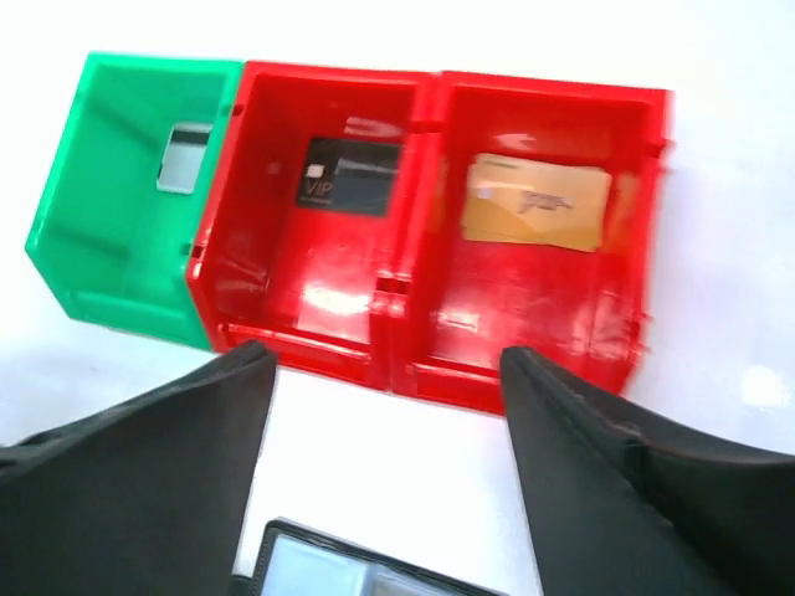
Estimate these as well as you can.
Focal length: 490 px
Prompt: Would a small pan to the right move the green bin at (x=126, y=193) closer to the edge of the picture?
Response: yes

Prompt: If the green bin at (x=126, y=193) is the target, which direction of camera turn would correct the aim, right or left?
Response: left

